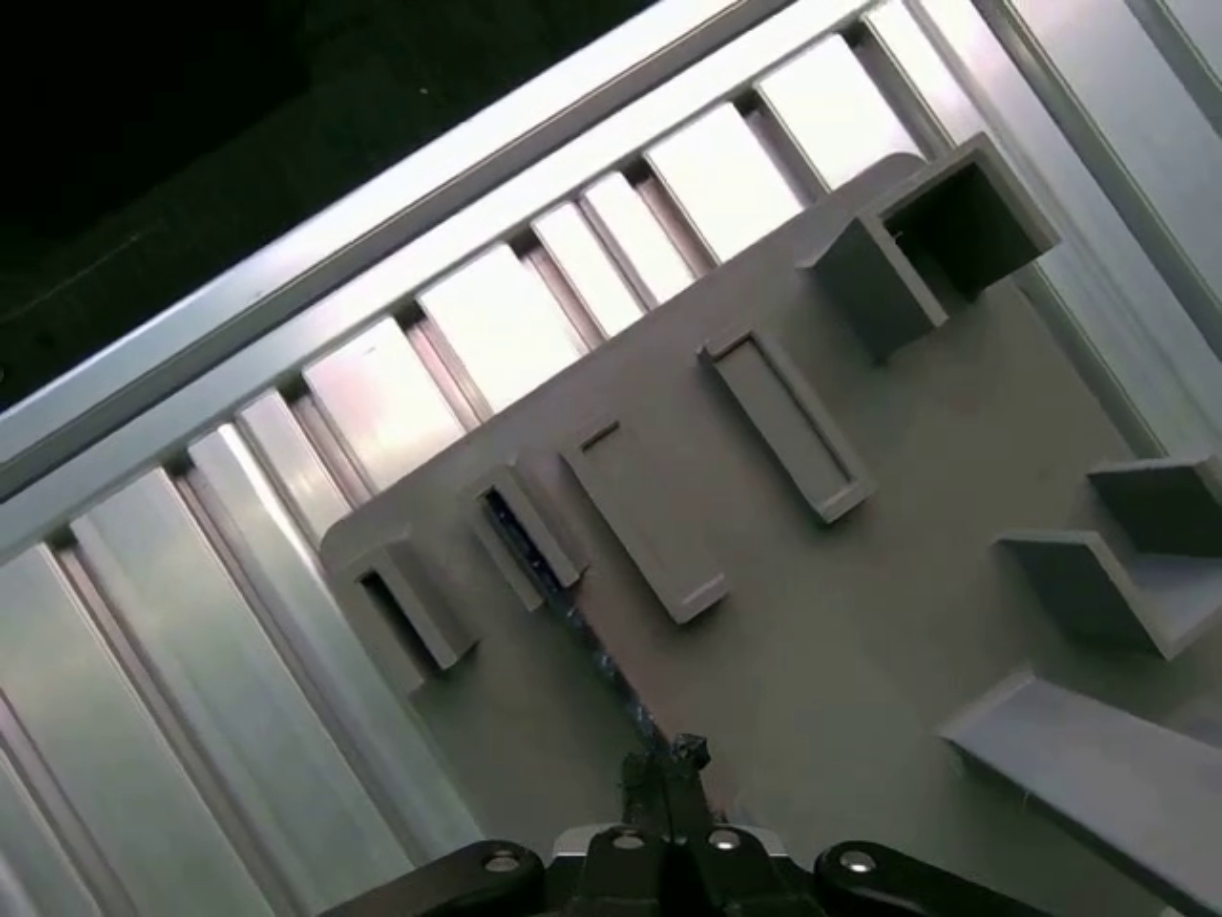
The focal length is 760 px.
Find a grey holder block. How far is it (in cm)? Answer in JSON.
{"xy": [753, 367], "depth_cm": 20.4}
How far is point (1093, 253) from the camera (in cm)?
22.4
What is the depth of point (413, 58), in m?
1.036
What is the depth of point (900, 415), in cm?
21.3
